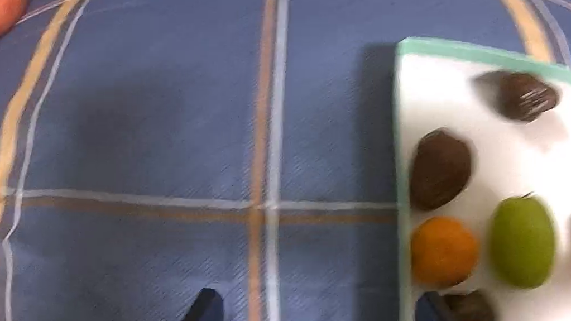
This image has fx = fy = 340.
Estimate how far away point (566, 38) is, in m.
0.225
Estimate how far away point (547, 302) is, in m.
0.168
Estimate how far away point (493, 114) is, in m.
0.204
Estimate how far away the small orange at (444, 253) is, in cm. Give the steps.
Real size ≈ 3.4 cm
Endpoints: (444, 216), (444, 287)
Size in pixels = 287 − 216 = 71 px
Depth = focal length × real size / size in pixels = 340 × 3.4 / 71 = 16.3 cm
